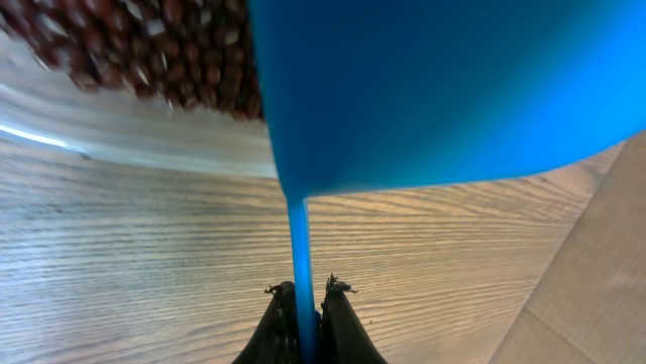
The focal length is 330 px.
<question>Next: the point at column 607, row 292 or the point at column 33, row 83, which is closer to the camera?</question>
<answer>the point at column 33, row 83</answer>
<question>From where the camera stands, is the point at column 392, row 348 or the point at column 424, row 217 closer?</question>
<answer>the point at column 424, row 217</answer>
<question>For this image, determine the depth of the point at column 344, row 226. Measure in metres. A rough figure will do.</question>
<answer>0.24 m</answer>
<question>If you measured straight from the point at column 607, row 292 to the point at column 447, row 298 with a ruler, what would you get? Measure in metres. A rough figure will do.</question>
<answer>0.21 m</answer>
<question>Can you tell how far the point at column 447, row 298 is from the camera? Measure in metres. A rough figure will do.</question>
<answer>0.36 m</answer>
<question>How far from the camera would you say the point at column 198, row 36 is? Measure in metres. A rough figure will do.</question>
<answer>0.10 m</answer>
